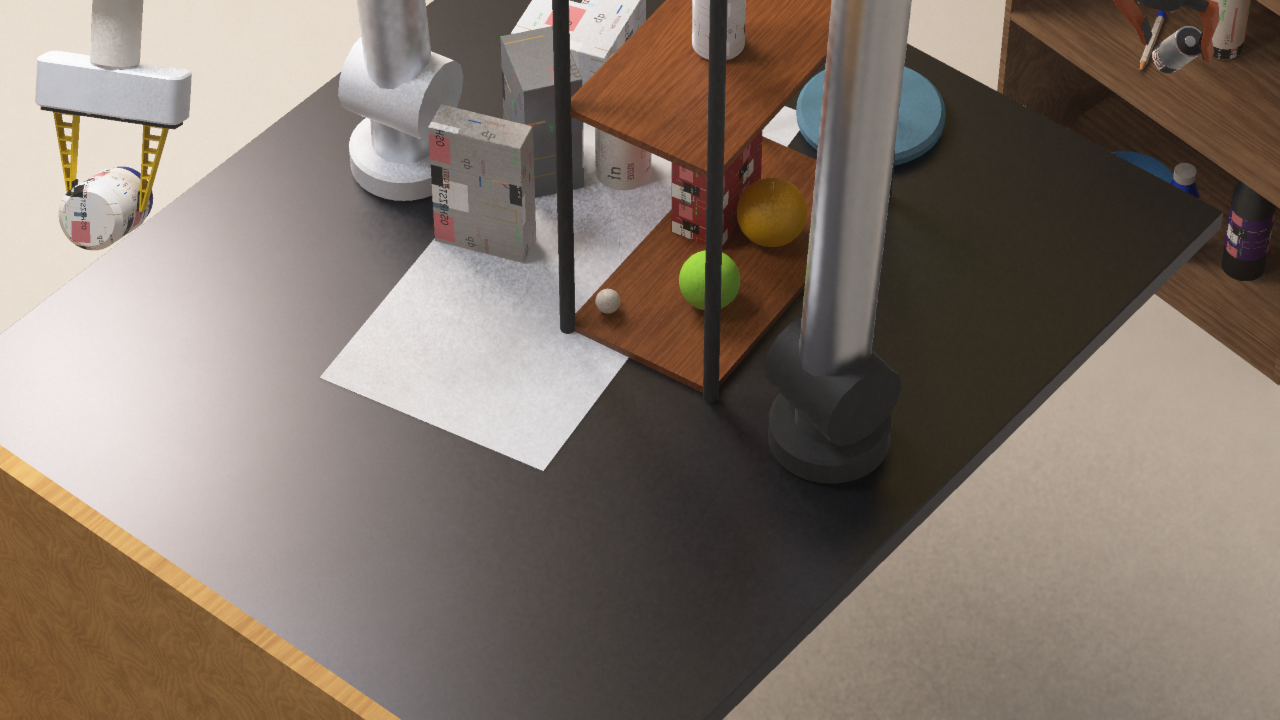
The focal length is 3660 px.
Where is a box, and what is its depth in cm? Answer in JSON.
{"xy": [483, 183], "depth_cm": 386.4}
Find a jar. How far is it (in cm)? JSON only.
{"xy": [103, 208], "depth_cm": 342.2}
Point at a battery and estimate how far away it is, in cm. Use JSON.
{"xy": [1177, 50], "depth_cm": 368.5}
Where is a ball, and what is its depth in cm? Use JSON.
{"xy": [607, 301], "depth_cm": 384.9}
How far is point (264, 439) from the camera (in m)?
3.762
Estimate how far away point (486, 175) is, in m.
3.853
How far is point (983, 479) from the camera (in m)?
4.781
